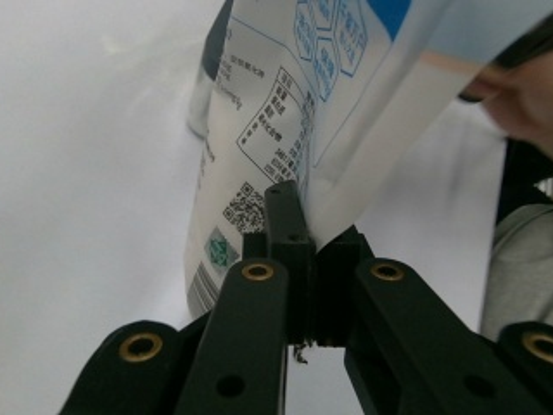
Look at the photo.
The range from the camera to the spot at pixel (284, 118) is 4.5 in.
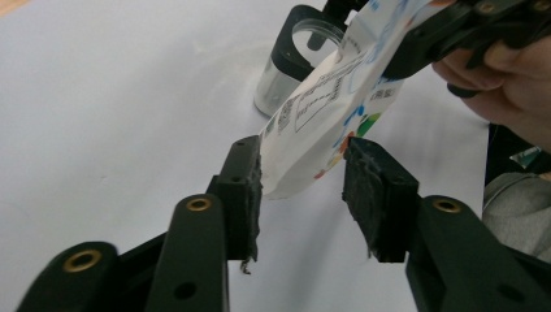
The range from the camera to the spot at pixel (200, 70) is 11.2 in.
